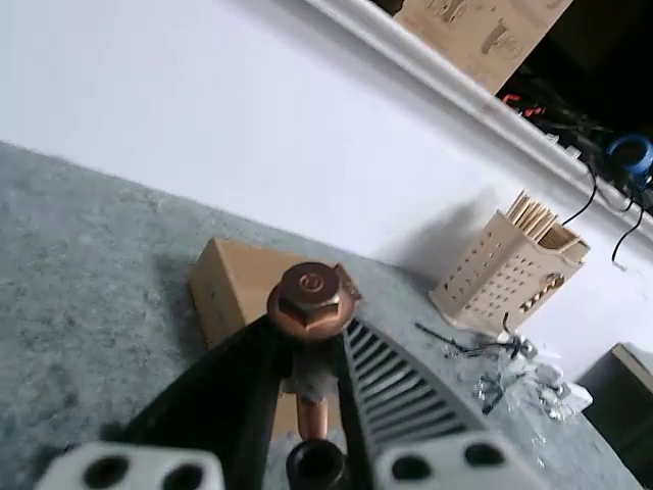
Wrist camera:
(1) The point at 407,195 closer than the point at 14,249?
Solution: No
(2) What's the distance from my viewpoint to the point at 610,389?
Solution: 109.0 cm
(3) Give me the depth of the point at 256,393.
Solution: 9.6 cm
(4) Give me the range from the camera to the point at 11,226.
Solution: 33.7 cm
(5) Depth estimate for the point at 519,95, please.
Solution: 68.3 cm
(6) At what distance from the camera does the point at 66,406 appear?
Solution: 25.1 cm
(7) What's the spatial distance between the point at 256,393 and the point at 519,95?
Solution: 70.6 cm
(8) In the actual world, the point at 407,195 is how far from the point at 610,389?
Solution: 84.6 cm
